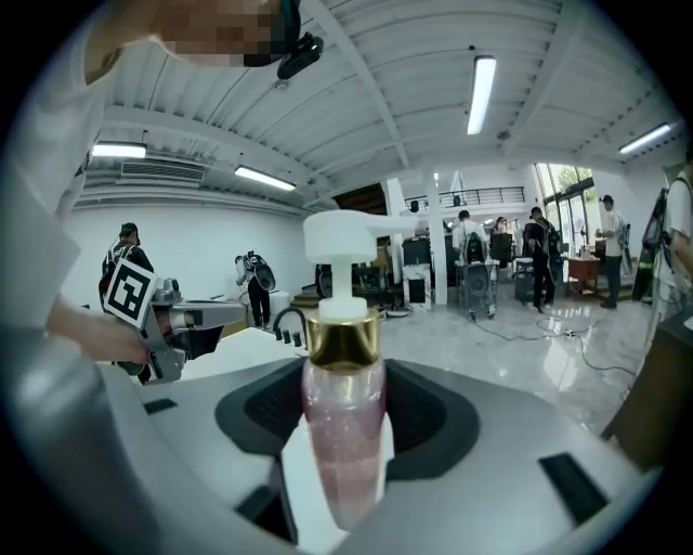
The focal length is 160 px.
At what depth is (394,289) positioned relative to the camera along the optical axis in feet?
10.621

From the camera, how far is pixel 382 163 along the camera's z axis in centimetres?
279.8

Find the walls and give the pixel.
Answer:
[183,246]

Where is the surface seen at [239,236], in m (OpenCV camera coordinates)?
(-2.382, -0.870, 3.074)

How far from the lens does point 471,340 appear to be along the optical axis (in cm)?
157.9

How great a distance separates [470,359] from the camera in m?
1.290

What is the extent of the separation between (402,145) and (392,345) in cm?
283.0

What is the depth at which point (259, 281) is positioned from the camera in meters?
2.388

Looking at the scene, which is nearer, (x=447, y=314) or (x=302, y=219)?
(x=447, y=314)

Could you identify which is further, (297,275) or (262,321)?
(297,275)

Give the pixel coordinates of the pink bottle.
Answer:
[343,422]

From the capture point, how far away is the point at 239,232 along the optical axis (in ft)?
10.084

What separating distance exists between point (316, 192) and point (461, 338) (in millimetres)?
4130

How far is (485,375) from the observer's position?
1029 mm

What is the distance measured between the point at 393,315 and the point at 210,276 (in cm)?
347.1

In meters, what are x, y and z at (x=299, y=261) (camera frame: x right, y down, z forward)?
(-1.483, -0.448, 4.635)

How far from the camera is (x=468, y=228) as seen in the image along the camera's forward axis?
6.737 ft

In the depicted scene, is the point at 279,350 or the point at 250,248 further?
the point at 250,248

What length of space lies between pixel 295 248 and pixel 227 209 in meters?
2.048
